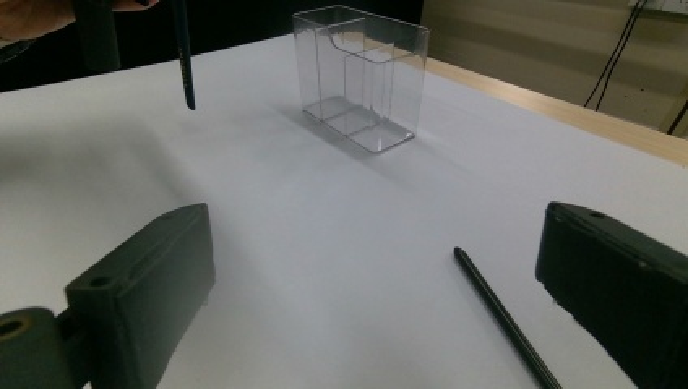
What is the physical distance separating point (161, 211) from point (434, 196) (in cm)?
21.2

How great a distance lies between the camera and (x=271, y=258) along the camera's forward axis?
231 mm

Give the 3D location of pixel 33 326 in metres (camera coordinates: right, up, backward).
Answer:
(-0.039, -0.017, -0.044)

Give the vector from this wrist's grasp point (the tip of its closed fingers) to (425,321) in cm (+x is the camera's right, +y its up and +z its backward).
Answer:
(3.7, -6.1, -8.0)

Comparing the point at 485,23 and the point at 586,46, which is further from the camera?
the point at 485,23

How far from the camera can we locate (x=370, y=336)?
0.614 feet

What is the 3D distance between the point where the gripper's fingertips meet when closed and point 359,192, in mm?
171

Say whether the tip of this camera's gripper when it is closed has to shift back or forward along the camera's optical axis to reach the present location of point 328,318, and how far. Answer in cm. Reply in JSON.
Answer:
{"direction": "forward", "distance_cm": 8.3}

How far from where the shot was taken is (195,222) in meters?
0.073

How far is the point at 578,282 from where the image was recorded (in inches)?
3.05

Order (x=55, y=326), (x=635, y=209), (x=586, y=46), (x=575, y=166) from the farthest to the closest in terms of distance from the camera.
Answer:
(x=586, y=46), (x=575, y=166), (x=635, y=209), (x=55, y=326)

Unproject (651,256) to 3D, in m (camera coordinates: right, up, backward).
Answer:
(0.055, -0.011, -0.063)

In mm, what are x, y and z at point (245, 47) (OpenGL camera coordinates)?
(-163, 247, -589)

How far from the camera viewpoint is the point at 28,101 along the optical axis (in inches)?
17.31

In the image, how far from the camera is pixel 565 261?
81 millimetres

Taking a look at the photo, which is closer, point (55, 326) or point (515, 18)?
point (55, 326)

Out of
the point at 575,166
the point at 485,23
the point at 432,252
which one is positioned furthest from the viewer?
the point at 485,23

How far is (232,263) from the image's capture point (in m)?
0.229

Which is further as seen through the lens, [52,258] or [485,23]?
[485,23]

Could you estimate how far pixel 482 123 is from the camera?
0.365 m

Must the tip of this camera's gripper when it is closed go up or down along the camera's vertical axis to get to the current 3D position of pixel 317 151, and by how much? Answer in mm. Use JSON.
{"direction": "up", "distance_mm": 49}

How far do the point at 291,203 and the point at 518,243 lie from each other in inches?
6.50

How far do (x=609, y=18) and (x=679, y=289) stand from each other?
4.618 ft

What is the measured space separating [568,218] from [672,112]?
4.731ft

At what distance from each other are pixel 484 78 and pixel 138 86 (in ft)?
1.574

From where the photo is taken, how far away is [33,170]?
12.53 inches

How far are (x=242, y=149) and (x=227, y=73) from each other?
0.214m
